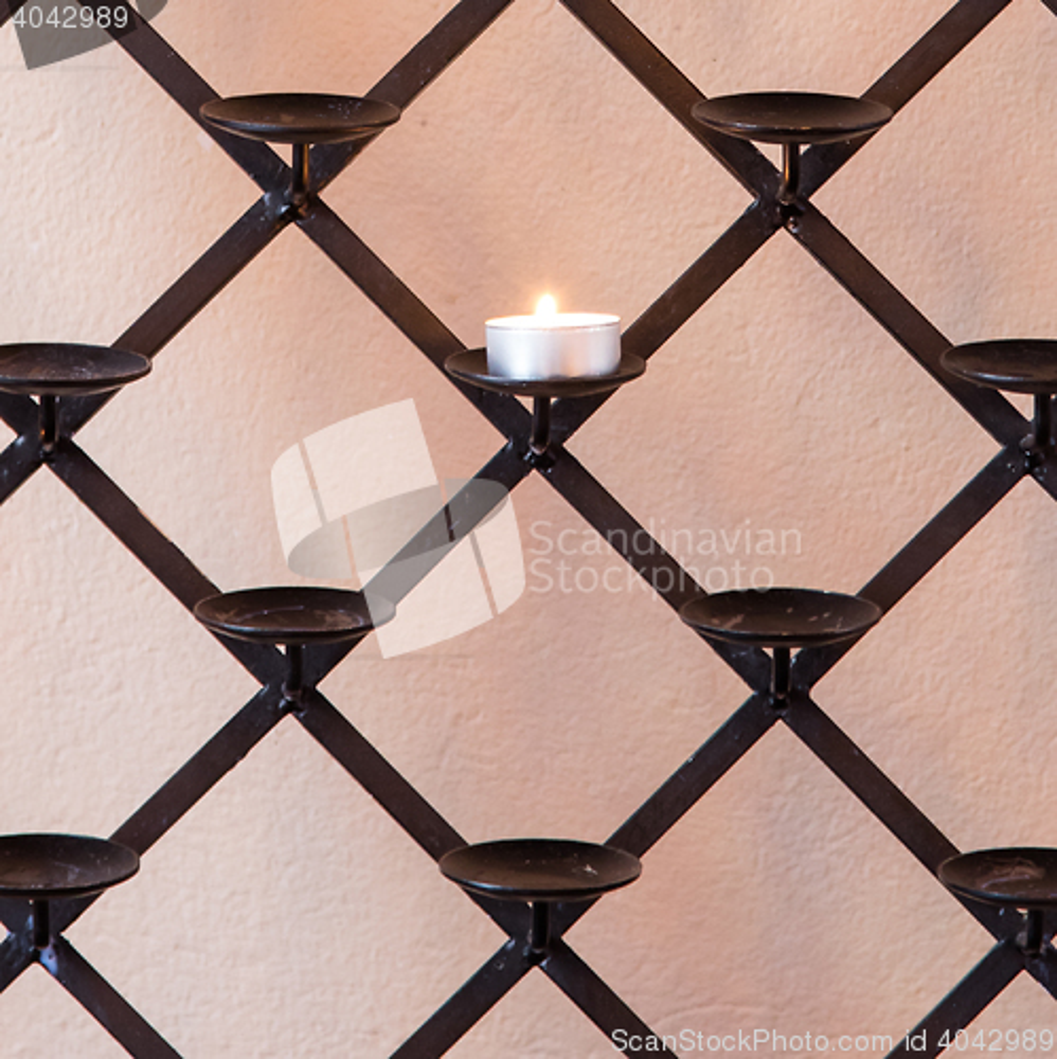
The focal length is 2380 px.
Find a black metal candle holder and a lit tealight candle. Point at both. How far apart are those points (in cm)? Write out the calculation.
Black metal candle holder: at (780, 623), depth ~ 70.9 cm
Lit tealight candle: at (553, 344), depth ~ 67.1 cm
Offset in the image plane ~ 10.5 cm
Depth offset = 70.9 - 67.1 = 3.8 cm
Straight-line distance = sqrt(offset in the image plane**2 + depth offset**2) = sqrt(10.5**2 + 3.8**2) = 11.2 cm
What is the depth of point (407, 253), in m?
0.824
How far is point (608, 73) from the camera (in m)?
0.815
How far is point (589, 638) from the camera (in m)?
0.848
